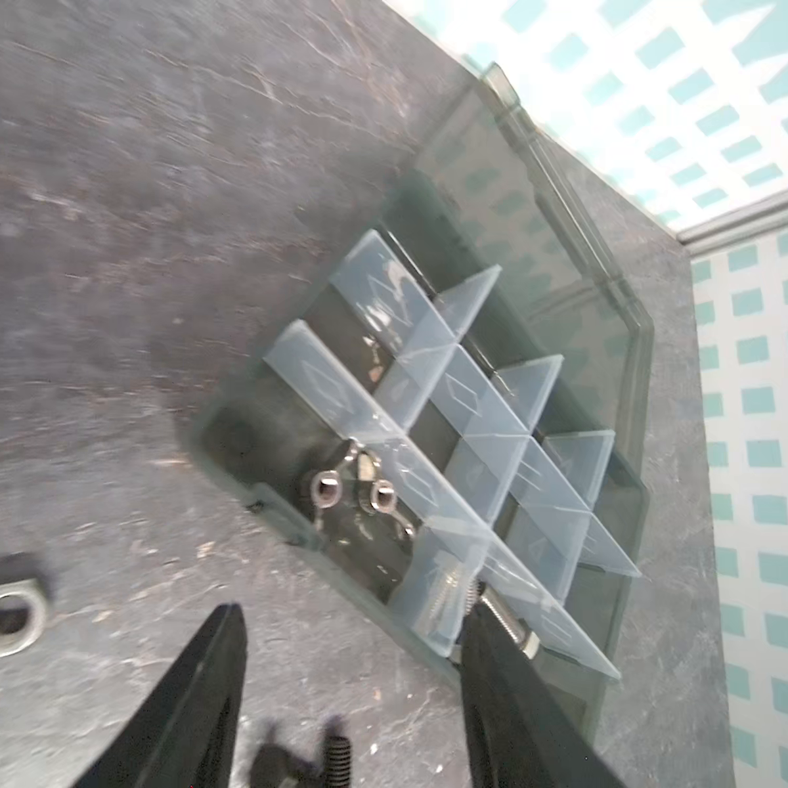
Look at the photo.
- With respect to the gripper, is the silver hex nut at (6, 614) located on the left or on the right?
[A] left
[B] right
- A
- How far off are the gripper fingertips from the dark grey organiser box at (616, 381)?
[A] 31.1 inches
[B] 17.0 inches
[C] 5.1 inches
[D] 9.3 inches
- B
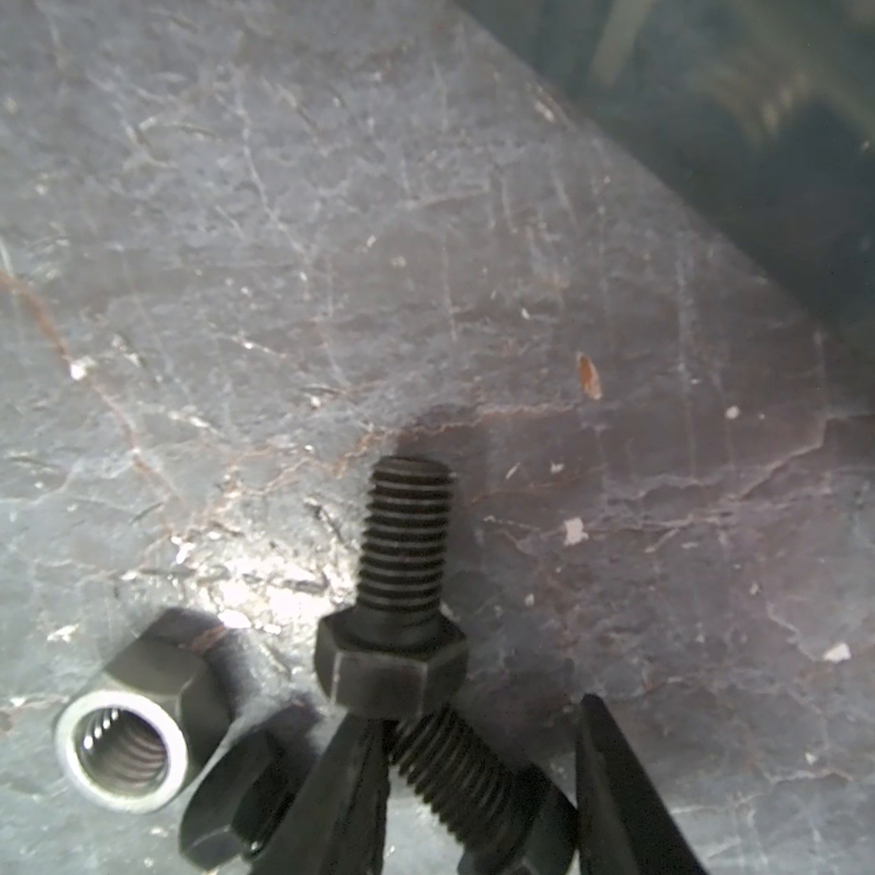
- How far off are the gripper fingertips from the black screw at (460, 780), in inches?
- 0.5 inches
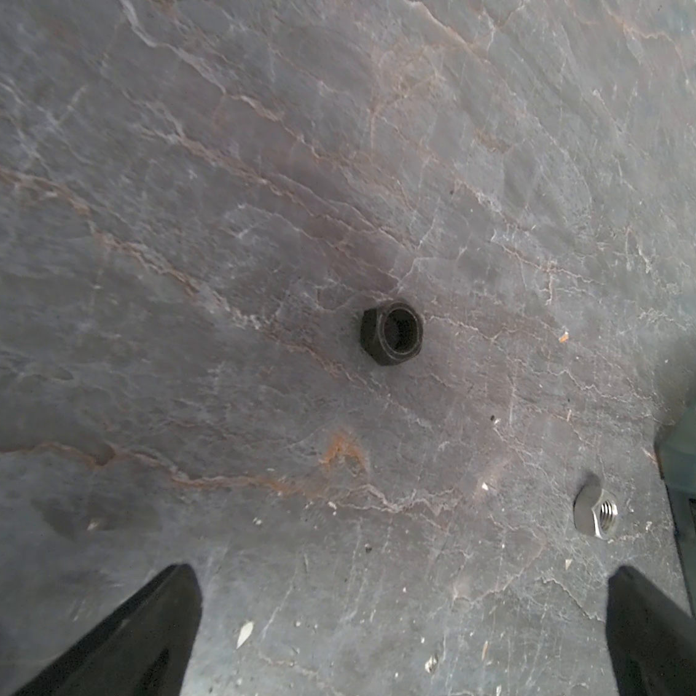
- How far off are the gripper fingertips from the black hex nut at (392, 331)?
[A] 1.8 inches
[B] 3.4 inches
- B
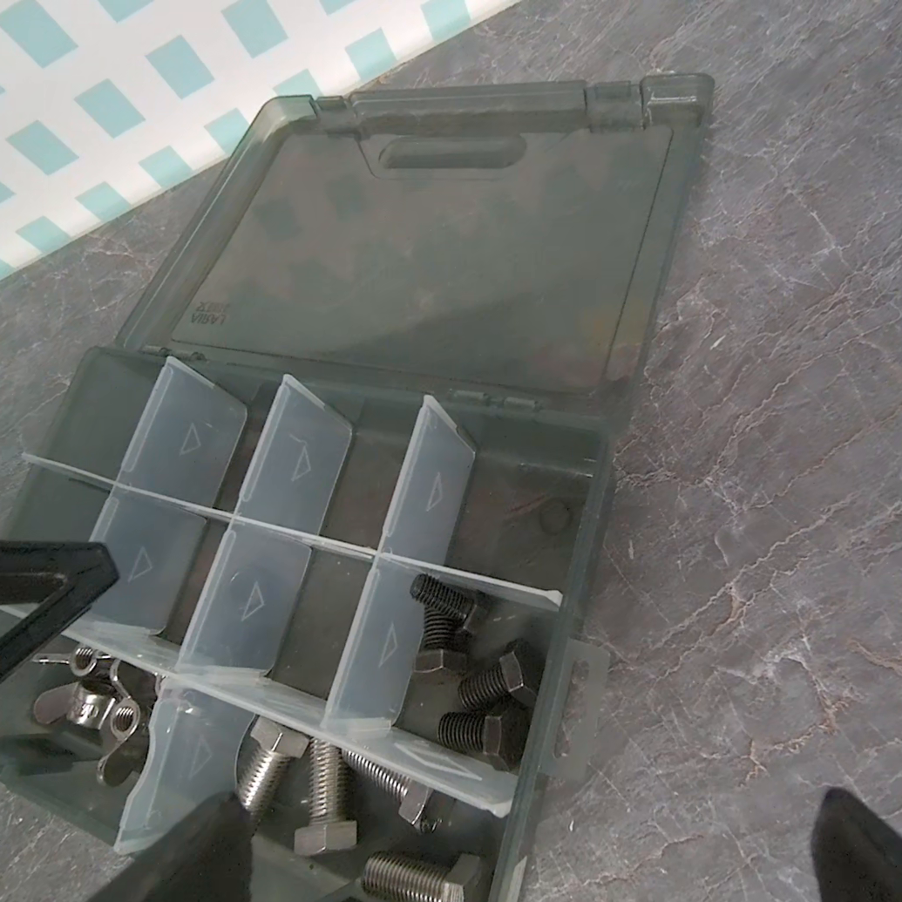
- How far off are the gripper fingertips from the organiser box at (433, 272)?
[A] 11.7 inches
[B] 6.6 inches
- A
